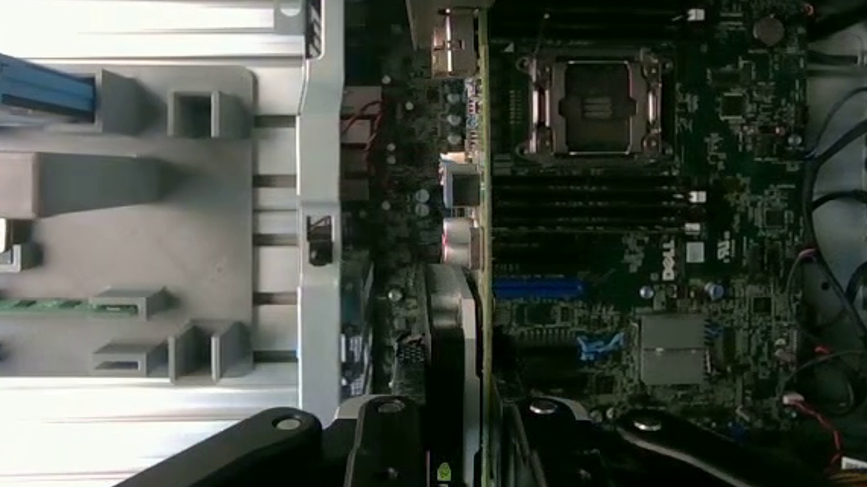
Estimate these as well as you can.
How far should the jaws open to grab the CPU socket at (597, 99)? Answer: Looks like 0.084 m.
